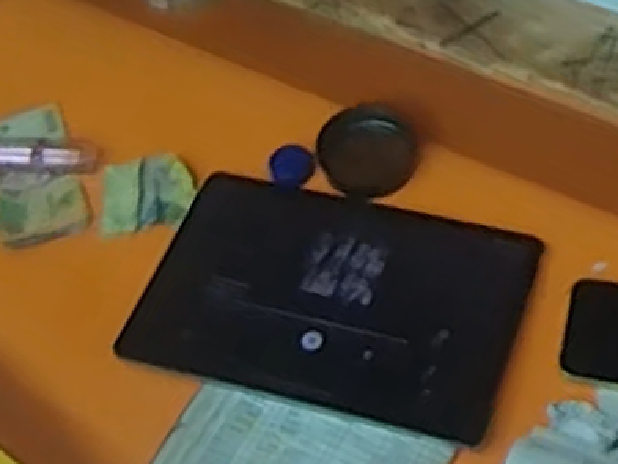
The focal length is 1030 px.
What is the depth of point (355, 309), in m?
0.68
